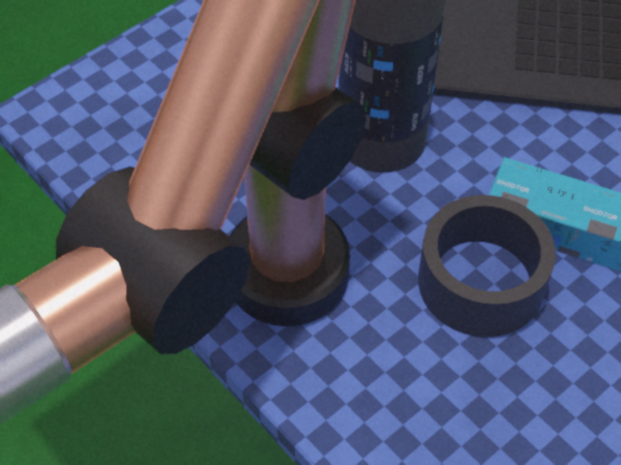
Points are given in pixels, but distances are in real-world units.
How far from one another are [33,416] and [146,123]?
839 millimetres

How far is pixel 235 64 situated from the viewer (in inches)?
21.85

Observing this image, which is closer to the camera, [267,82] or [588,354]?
[267,82]

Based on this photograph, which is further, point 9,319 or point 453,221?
point 453,221

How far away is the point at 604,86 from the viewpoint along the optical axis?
0.948m

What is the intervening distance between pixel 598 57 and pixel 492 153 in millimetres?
141

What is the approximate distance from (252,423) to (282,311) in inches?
34.08

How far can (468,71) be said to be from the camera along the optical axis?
959mm

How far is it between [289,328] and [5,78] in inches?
54.16

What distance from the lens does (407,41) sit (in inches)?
30.94

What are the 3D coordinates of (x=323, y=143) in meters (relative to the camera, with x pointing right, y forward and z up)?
(0.008, 0.673, 0.054)

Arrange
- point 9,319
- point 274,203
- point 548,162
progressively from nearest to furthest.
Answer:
point 9,319 → point 274,203 → point 548,162

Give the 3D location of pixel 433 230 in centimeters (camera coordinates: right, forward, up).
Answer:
(9.1, 81.7, 0.2)

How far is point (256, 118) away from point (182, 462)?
111.3 centimetres

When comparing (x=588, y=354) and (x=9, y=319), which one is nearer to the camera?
(x=9, y=319)

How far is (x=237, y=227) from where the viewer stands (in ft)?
2.744

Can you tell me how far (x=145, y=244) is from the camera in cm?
56.7

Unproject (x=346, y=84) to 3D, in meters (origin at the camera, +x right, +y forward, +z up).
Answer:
(0.028, 0.848, 0.114)

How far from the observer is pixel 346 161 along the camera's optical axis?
0.714 meters

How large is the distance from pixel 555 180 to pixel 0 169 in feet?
4.215

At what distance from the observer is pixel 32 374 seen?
1.800 ft

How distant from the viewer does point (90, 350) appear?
56.9cm

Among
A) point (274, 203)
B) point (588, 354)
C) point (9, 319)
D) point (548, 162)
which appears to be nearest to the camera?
point (9, 319)
